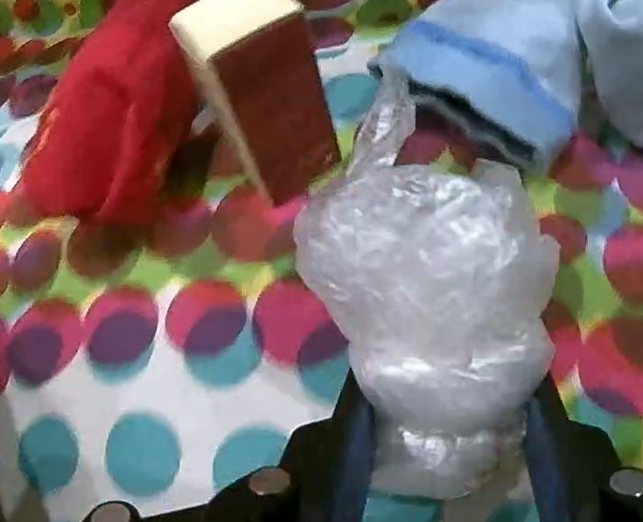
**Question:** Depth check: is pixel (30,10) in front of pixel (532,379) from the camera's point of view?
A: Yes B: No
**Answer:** B: No

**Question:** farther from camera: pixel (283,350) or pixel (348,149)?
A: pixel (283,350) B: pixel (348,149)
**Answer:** B: pixel (348,149)

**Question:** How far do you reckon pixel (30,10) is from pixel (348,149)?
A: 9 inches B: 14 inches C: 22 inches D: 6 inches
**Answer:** A: 9 inches

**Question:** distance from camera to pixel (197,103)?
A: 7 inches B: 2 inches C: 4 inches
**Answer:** A: 7 inches

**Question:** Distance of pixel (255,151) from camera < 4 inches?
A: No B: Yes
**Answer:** A: No

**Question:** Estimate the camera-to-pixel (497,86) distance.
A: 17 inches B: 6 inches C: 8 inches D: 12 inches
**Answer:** B: 6 inches

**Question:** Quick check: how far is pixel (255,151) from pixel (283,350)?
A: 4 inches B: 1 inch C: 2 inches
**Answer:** C: 2 inches

